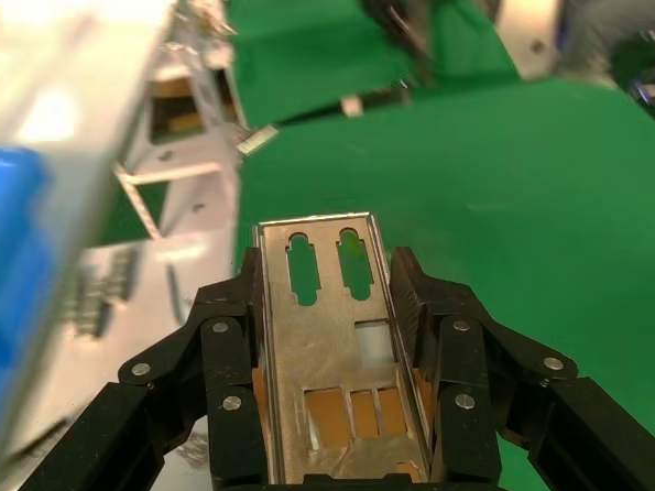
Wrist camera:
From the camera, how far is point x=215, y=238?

81.6cm

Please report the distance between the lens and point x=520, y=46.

193.3cm

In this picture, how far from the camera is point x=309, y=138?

77.3cm

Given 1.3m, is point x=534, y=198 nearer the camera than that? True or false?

true

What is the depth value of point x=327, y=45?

123.4cm

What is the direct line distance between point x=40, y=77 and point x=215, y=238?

47.5cm

